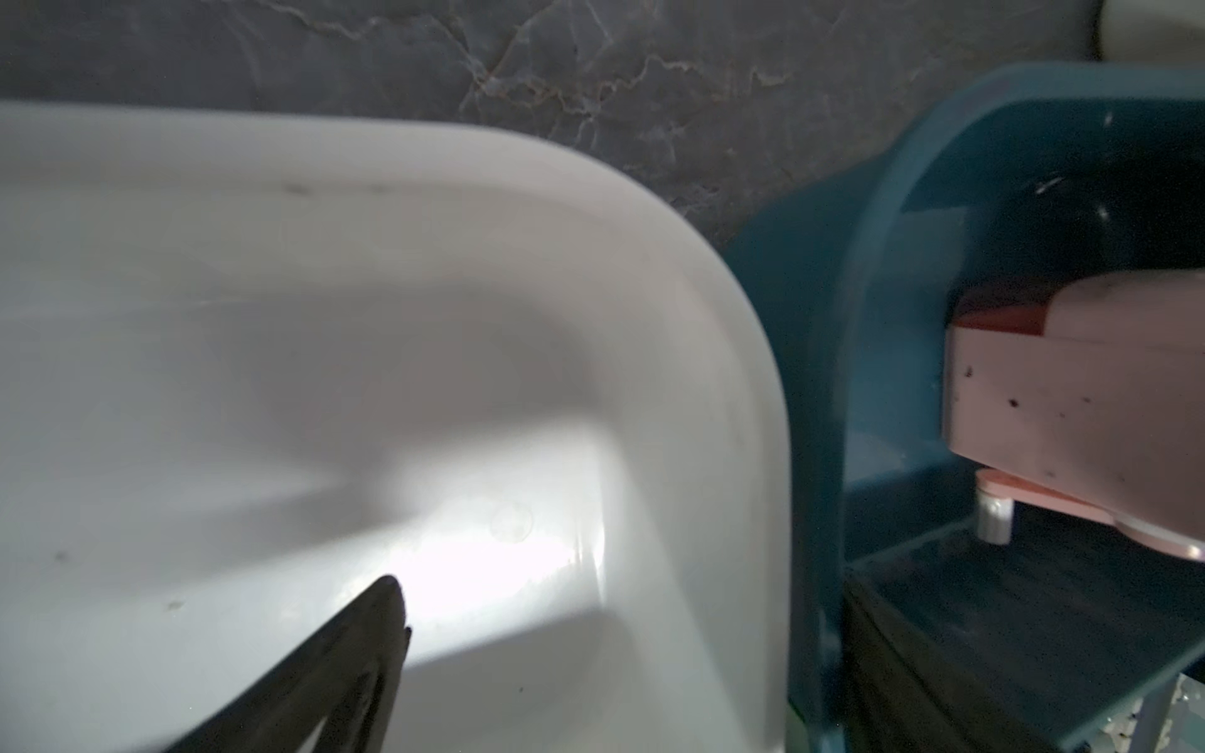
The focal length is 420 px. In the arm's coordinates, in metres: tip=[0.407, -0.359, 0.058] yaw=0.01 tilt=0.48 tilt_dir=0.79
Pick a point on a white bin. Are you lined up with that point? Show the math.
White bin: pixel (651, 215)
Going straight down, the gripper lands at: (567, 526)
Gap right in the picture: about -0.004 m
Gap up in the picture: about 0.074 m
Picture right, in the arm's axes = (cos(yaw), sin(yaw)) = (cos(0.01), sin(0.01)) = (1.000, 0.010)
Picture up, in the arm's axes = (-sin(yaw), cos(yaw)) = (-0.010, 1.000)
Move = gap right * picture right + gap up * picture up = -0.004 * (1.000, 0.010) + 0.074 * (-0.010, 1.000) = (-0.005, 0.074) m
New position = tip + move = (0.407, -0.359) + (-0.005, 0.074) = (0.402, -0.285) m
Length of the move = sqrt((-0.005)^2 + 0.074^2) = 0.074 m
Lined up (within 0.02 m)? 0.074 >= 0.02, so no
